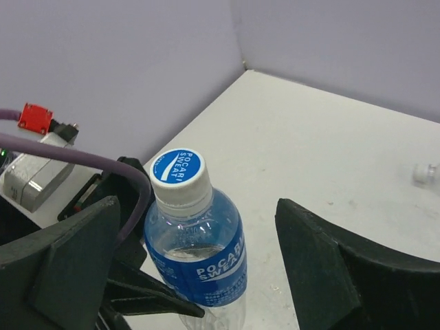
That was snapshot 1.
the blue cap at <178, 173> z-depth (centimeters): 15
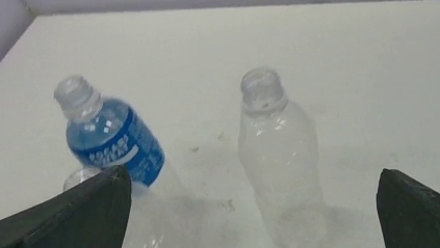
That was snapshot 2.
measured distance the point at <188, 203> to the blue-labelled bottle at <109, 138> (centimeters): 17
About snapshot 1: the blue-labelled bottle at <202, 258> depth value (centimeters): 18
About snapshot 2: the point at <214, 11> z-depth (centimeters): 74
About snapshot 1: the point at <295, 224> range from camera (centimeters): 12
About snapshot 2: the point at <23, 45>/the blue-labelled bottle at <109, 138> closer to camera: blue-labelled bottle at <109, 138>
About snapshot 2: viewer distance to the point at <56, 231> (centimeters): 10
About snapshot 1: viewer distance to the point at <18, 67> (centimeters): 51
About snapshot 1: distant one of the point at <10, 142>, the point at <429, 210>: point at <429, 210>
